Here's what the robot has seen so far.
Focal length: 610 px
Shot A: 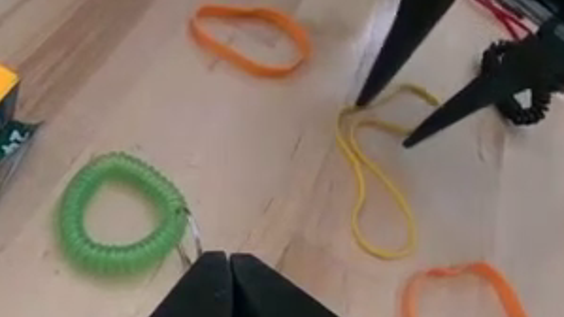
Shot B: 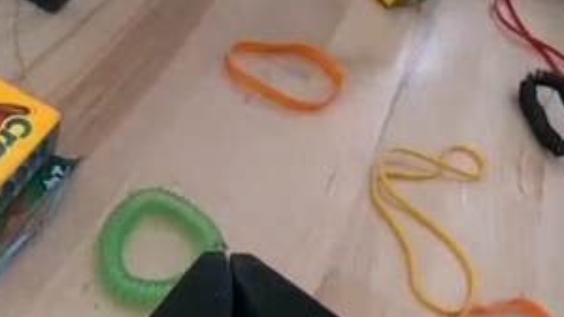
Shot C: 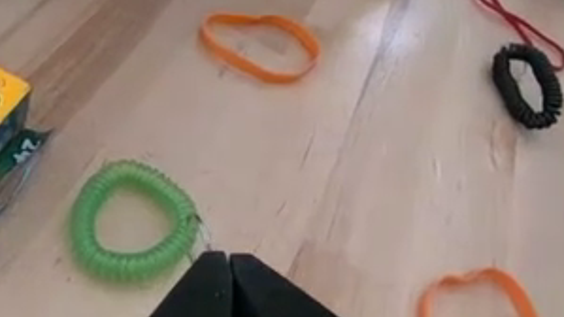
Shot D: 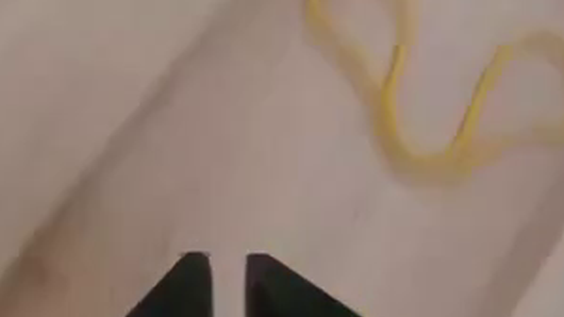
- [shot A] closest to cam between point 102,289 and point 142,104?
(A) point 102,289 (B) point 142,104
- (A)
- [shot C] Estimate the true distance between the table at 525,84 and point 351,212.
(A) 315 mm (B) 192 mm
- (B)
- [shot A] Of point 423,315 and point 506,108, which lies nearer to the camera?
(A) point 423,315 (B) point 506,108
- (A)
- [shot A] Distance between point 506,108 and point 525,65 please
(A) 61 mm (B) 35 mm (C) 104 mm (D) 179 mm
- (C)
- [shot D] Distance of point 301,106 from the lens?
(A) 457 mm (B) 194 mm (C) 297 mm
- (B)
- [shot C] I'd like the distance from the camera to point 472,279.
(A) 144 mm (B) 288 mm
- (B)
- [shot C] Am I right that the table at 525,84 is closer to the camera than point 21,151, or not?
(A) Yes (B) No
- (B)
